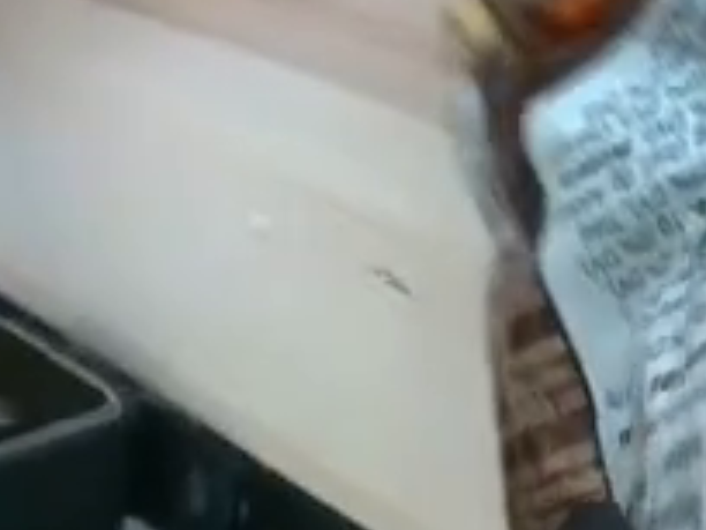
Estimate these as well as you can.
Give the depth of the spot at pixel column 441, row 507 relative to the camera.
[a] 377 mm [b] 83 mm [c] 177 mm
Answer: [c]
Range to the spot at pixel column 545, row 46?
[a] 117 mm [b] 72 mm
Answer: [a]
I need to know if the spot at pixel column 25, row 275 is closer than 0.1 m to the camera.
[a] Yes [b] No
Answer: [b]
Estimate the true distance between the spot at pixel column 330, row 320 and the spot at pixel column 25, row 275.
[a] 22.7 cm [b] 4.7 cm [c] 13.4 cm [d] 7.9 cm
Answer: [d]
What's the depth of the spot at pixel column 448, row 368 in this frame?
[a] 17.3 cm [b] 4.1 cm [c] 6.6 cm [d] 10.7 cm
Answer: [a]
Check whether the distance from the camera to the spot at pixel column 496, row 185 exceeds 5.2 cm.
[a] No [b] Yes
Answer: [b]
